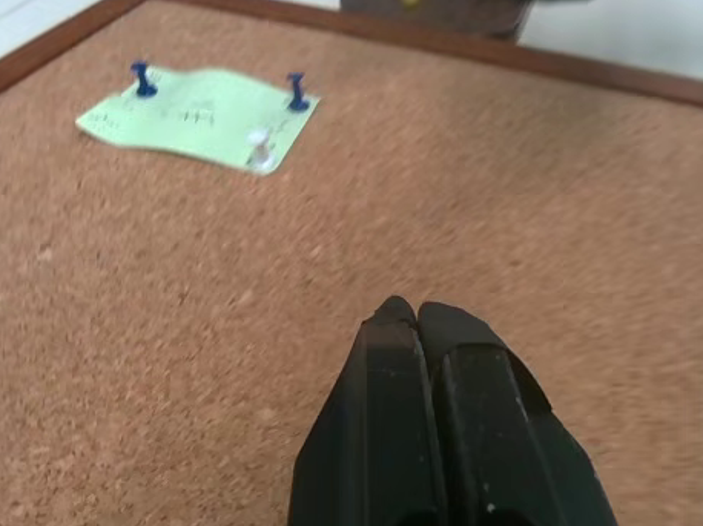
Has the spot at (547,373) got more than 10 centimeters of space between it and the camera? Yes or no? Yes.
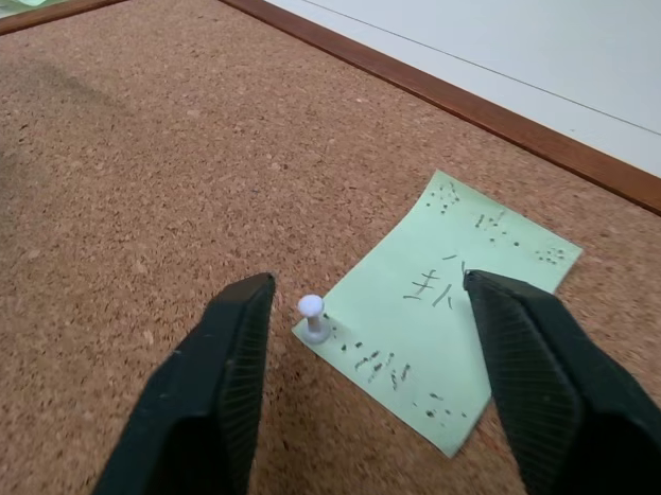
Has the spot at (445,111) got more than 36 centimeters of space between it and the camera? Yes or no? No.
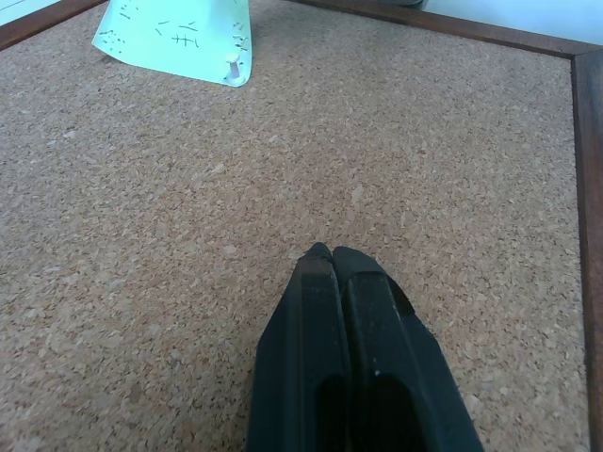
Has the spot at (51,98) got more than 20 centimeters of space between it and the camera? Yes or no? No.
